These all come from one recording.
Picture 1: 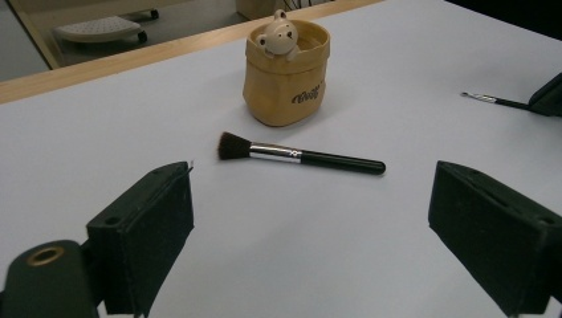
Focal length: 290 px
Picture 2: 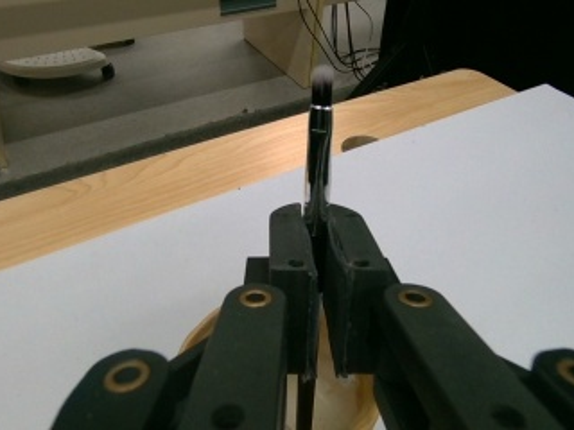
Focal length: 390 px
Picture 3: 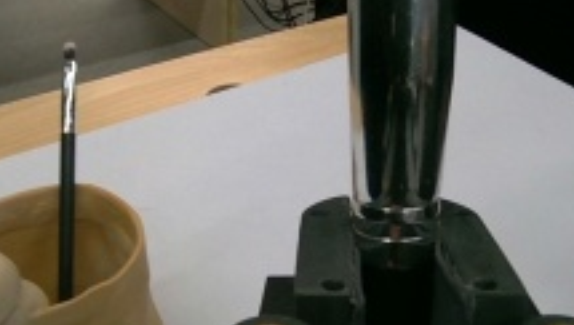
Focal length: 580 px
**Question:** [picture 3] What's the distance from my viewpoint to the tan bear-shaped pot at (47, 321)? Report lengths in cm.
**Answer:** 19.6 cm.

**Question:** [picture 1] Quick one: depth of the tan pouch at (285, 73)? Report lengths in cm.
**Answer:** 24.9 cm.

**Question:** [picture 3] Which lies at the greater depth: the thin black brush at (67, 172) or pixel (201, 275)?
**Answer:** Pixel (201, 275).

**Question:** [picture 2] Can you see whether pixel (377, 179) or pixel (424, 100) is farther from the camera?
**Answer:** Pixel (424, 100).

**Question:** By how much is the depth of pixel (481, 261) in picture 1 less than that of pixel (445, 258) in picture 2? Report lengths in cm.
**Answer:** 19.9 cm.

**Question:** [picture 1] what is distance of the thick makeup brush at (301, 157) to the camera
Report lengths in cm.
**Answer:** 25.3 cm.

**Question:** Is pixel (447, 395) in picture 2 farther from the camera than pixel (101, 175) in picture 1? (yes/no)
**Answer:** No.

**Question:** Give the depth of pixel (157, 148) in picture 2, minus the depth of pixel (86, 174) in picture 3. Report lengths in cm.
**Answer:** 96.6 cm.

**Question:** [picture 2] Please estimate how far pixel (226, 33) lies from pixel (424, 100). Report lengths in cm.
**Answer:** 181.9 cm.

